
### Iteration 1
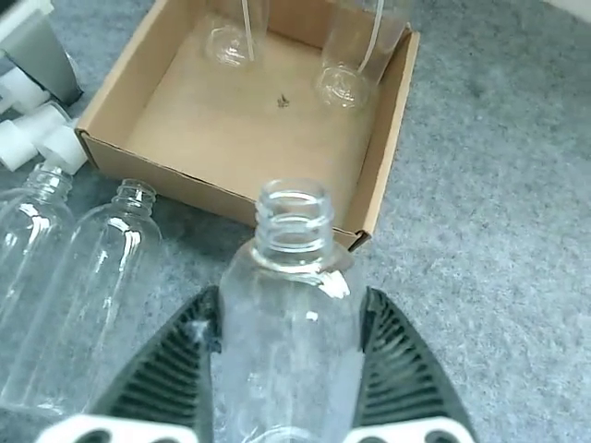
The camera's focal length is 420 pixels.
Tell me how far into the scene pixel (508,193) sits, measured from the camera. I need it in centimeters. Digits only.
28.6

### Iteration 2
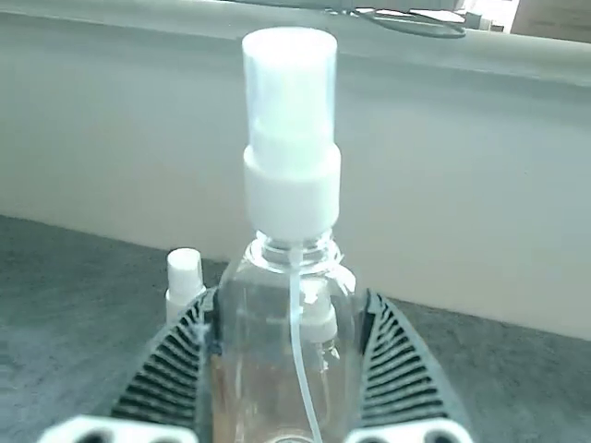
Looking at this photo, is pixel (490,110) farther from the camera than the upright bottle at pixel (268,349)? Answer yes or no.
Yes.
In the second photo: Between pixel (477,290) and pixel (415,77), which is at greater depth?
pixel (477,290)
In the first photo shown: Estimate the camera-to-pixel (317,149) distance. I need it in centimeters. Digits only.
26.9

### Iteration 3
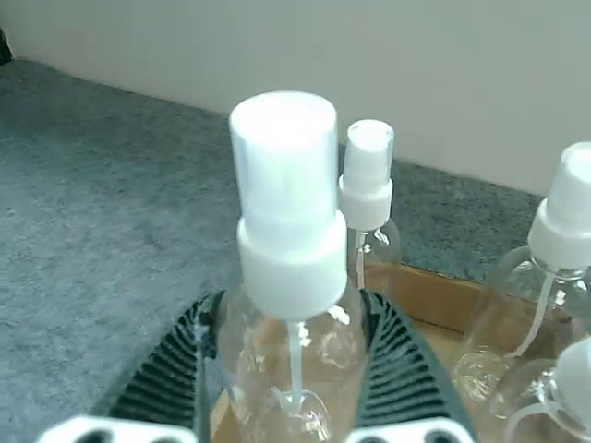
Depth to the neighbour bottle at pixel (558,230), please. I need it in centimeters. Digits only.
13.9
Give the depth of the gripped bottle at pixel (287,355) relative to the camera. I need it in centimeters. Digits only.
10.4
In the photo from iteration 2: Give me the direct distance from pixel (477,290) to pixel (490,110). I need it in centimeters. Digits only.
17.9

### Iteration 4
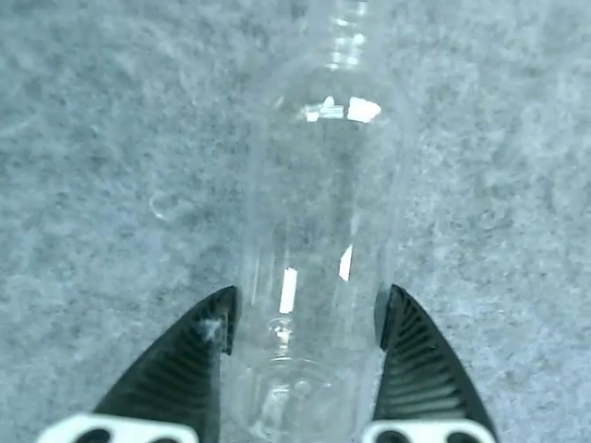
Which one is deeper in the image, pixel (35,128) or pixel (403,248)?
pixel (403,248)
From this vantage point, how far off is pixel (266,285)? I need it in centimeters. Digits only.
12.7
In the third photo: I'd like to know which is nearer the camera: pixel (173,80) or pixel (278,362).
pixel (278,362)
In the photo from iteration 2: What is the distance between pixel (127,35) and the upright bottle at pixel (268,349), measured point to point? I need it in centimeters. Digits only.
38.4
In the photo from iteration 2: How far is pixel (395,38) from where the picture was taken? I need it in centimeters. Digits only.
31.2
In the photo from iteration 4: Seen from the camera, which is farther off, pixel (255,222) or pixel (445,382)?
pixel (255,222)
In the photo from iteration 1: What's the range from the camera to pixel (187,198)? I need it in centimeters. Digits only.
22.6
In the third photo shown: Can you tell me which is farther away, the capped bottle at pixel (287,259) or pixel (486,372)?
pixel (486,372)
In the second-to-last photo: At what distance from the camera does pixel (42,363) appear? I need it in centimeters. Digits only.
23.5
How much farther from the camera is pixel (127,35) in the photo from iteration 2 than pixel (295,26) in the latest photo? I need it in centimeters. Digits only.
27.7
